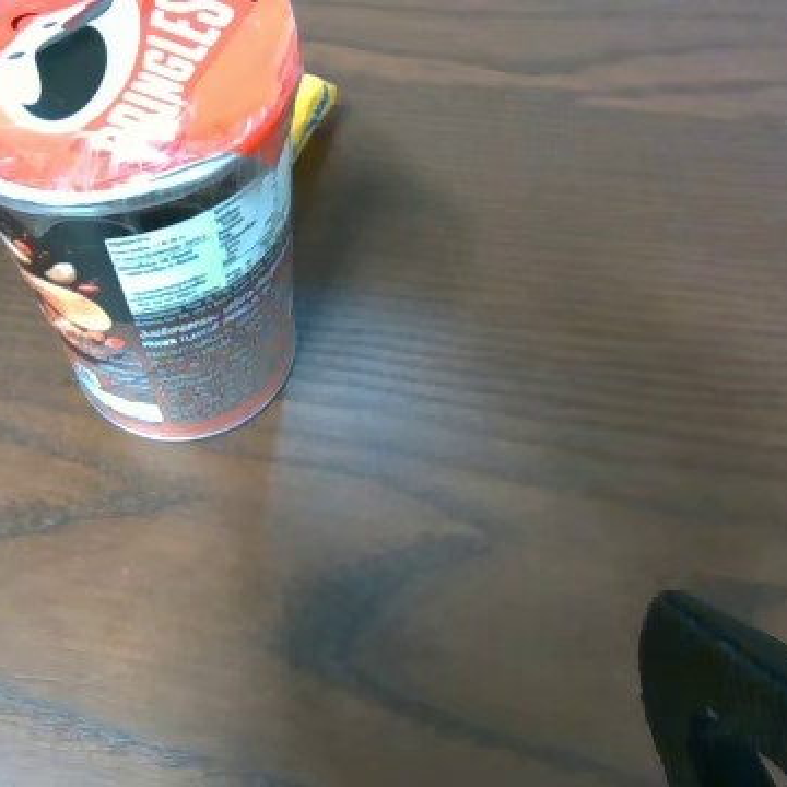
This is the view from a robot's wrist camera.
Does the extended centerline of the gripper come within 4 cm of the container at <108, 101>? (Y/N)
N.
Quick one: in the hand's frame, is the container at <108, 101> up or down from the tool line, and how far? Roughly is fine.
Shift 7 cm up.
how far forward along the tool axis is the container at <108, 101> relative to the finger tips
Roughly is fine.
Around 6 cm forward.
